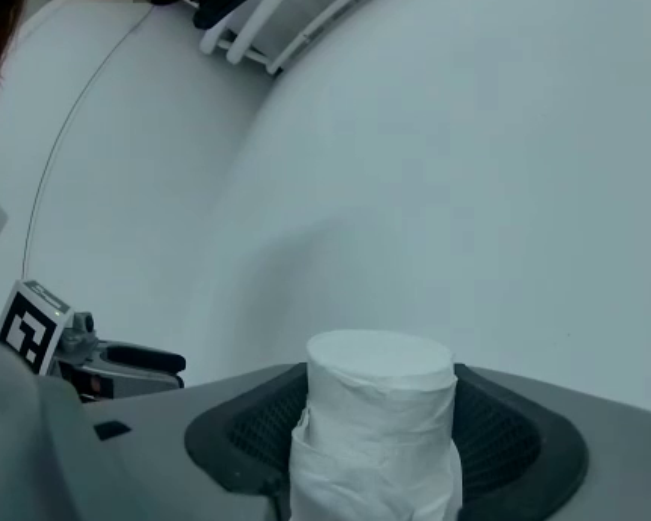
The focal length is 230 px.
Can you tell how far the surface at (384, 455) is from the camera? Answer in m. 0.061 m
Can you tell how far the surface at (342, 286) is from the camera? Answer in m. 0.231 m
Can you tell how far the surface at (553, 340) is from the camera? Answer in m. 0.082 m
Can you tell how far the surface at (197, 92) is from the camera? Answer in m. 1.080 m
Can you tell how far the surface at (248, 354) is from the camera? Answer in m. 0.365 m
